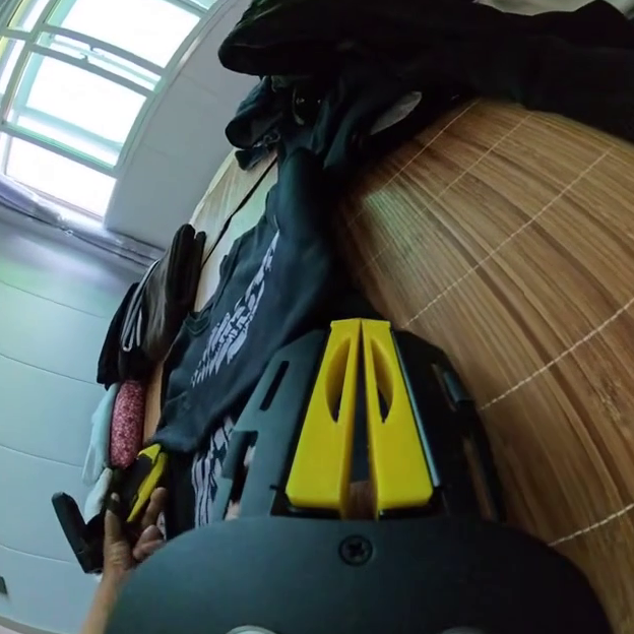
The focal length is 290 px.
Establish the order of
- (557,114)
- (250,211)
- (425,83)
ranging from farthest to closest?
(250,211) → (425,83) → (557,114)

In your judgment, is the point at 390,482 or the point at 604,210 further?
the point at 604,210

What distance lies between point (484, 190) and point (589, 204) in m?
0.072

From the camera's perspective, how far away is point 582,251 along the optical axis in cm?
10.0

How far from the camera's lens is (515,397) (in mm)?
109

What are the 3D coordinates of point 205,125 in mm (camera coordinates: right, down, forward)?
(-849, -1375, 1766)

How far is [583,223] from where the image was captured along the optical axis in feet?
0.335

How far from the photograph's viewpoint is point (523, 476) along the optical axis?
9.2cm

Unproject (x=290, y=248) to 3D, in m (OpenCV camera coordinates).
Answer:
(-0.024, -0.059, 0.244)

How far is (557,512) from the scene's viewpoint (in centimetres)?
7.3

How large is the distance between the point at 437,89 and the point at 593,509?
0.322 meters

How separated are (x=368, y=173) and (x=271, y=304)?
166 millimetres

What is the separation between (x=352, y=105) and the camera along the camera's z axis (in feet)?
0.872

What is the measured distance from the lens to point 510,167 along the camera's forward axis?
148mm

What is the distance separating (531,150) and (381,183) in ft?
0.458

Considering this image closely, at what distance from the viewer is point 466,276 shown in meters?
0.152

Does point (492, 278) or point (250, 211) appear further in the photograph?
point (250, 211)

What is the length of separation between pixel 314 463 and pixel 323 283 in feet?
0.493

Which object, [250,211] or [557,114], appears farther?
[250,211]

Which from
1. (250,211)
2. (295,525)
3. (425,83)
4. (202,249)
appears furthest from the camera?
(202,249)

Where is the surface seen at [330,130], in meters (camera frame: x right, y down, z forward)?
(0.009, -0.222, 0.303)

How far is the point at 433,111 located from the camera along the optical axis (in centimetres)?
22.1

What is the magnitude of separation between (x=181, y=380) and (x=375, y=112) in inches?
21.36
